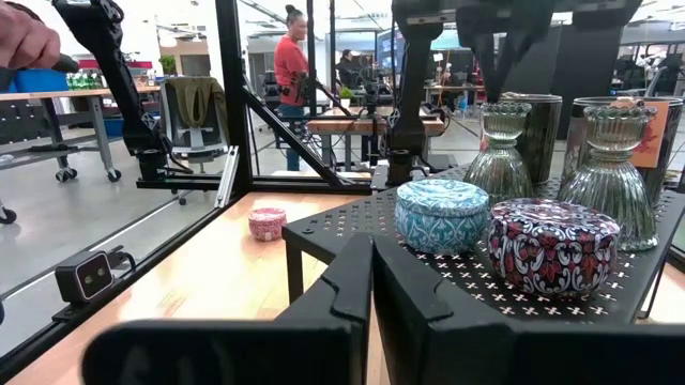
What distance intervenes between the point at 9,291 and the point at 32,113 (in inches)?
75.39

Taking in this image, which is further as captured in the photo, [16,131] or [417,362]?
[16,131]

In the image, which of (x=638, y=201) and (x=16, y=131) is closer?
(x=638, y=201)

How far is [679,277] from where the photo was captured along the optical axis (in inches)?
16.56

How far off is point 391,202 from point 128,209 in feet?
10.327

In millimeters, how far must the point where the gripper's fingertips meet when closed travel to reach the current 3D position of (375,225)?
161

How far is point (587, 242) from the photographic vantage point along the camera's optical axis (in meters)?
0.158

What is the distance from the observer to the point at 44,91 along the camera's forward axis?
8.456 ft

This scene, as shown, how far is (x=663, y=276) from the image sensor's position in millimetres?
426

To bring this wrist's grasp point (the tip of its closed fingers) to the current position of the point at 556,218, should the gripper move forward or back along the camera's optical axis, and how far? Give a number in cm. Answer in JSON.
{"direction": "forward", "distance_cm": 6.8}

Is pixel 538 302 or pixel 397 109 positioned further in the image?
pixel 397 109

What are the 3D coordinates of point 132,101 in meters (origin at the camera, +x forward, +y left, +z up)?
(0.756, 0.464, 0.203)

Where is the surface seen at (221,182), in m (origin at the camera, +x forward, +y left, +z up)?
(0.741, 0.260, 0.022)

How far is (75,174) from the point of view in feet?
12.210

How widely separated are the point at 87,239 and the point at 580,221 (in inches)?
113.01

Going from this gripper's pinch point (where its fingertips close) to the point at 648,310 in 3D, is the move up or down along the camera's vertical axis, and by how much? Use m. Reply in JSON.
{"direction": "down", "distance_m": 0.107}

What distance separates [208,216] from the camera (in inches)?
25.56

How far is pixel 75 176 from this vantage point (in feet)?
12.320

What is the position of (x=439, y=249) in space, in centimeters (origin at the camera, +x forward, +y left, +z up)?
(21.7, -6.2, -3.6)

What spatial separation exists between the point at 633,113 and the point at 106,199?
3.708m

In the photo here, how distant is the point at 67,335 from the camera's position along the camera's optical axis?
0.357 meters

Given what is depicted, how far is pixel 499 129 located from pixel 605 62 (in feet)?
8.067

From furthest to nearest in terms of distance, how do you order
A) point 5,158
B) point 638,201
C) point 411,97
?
1. point 5,158
2. point 411,97
3. point 638,201

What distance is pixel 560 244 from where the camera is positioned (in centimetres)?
16.1

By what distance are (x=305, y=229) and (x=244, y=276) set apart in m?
0.232

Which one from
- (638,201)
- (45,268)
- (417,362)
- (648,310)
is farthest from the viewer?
(45,268)

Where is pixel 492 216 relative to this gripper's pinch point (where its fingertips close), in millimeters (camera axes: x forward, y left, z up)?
(86, -76, 5)
